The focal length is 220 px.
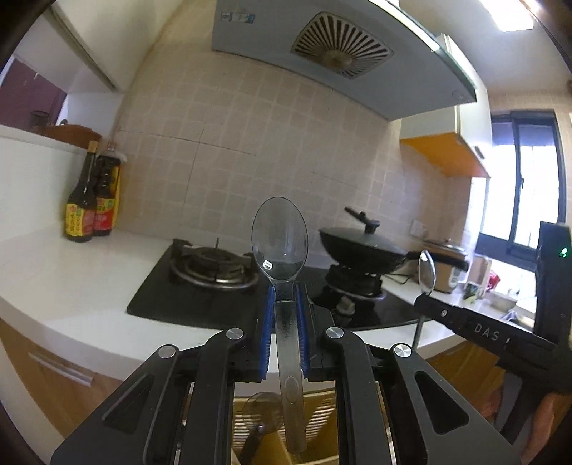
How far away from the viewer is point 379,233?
3.283 ft

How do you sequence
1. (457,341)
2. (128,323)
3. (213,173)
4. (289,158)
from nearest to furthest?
(128,323), (457,341), (213,173), (289,158)

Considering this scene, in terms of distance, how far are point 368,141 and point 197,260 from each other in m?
0.86

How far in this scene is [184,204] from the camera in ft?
2.31

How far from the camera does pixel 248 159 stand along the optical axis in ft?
2.44

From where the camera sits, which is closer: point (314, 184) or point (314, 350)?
point (314, 350)

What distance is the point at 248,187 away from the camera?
76.7 cm

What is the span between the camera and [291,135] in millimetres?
775

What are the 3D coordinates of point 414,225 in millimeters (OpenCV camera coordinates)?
(712, -62, 1070)

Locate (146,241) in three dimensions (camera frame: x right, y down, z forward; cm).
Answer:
(-44.0, 1.5, 59.2)

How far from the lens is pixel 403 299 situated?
62.9 cm

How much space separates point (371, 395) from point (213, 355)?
54 mm

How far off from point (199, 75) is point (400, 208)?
1.11m

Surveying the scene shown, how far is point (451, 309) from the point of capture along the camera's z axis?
0.13 metres

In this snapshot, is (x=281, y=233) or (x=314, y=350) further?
(x=281, y=233)

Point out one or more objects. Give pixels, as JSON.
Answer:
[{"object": "white counter", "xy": [72, 286]}, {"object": "wooden slatted utensil holder", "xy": [322, 426]}, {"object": "clear plastic spoon", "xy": [280, 247]}]

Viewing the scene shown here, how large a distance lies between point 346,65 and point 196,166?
64.1cm

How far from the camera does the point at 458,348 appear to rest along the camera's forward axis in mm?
495
